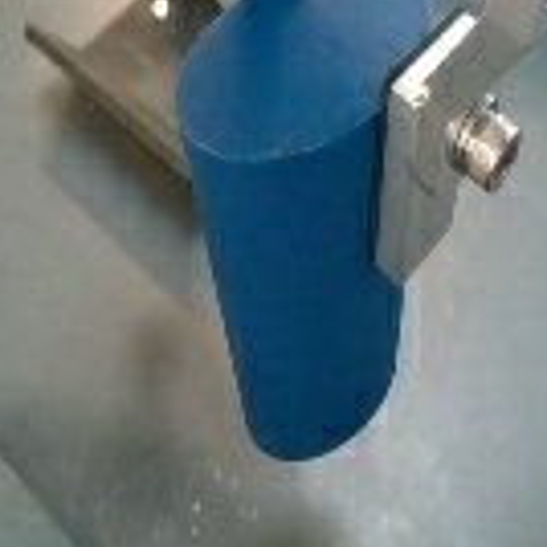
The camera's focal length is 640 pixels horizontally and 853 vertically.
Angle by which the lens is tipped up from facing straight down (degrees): 35
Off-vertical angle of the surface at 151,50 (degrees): 89
